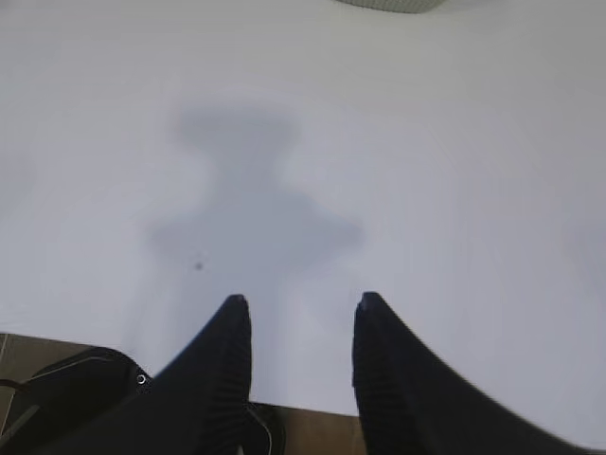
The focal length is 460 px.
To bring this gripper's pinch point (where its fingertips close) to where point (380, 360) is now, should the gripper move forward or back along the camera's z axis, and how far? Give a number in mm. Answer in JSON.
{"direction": "back", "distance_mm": 33}

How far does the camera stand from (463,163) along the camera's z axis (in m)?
0.402

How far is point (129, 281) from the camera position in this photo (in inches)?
14.98

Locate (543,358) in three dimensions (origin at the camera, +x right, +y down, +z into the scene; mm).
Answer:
(186, 116, 367)

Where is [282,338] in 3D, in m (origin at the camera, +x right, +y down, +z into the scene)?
(-0.018, 0.103, 0.370)

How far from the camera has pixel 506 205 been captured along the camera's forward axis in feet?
1.293

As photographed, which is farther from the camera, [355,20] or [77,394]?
[355,20]

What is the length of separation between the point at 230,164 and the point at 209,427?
0.343 metres

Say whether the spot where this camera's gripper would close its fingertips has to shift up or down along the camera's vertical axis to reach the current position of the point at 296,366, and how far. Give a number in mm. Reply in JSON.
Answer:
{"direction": "down", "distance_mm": 97}

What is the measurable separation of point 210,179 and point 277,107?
0.088 meters

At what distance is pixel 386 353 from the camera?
0.284 feet

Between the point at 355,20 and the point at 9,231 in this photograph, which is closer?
the point at 9,231

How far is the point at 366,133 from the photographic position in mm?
408

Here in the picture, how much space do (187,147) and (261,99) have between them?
0.259ft

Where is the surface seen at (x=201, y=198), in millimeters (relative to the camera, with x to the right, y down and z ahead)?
(-88, -10, 396)

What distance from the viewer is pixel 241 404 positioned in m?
0.100

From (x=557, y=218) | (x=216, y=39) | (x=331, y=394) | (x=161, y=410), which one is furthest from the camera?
(x=216, y=39)

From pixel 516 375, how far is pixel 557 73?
10.39 inches

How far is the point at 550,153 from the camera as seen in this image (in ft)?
1.324

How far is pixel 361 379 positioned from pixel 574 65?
1.384 ft

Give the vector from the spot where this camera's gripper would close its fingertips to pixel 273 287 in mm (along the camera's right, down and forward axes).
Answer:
(-25, 38, 258)

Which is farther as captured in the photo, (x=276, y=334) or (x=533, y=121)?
(x=533, y=121)

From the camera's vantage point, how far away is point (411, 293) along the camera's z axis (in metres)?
0.378

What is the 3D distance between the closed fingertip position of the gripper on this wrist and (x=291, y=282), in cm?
26.2

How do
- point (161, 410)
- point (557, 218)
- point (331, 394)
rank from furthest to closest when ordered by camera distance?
point (557, 218), point (331, 394), point (161, 410)

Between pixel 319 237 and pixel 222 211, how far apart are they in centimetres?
8.5

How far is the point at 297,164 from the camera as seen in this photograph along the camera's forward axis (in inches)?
15.83
